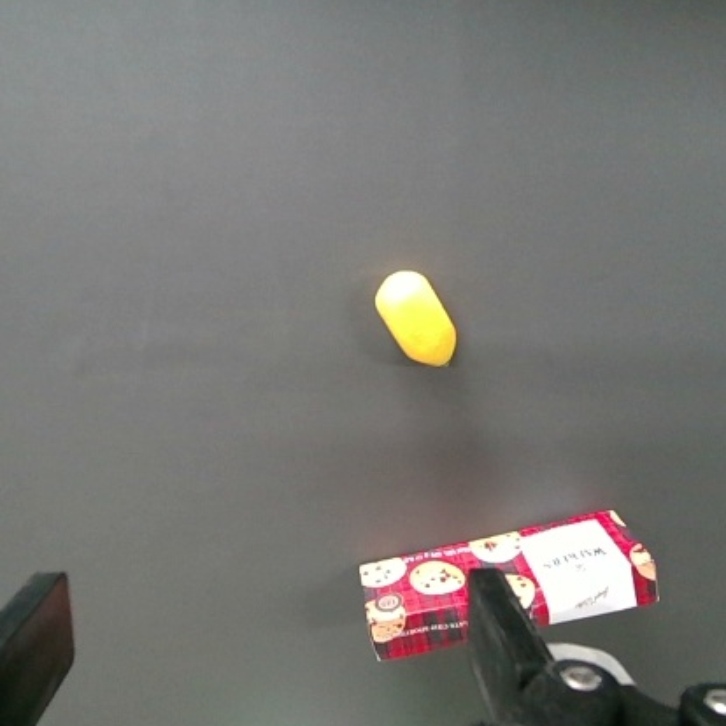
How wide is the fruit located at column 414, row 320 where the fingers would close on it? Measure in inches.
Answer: About 2 in across.
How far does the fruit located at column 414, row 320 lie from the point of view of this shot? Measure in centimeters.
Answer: Estimated at 56 cm.
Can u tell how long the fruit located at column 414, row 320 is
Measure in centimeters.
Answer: I'd guess 9 cm.
